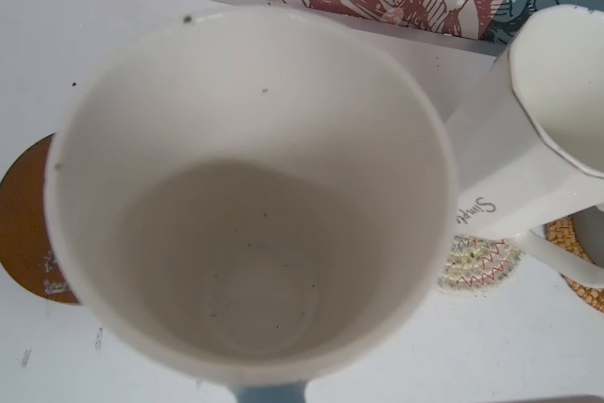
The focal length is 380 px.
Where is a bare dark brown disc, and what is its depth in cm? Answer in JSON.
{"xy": [20, 231], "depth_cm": 22.2}
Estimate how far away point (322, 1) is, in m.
0.33
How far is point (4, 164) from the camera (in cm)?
24.5
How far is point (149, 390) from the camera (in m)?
0.21
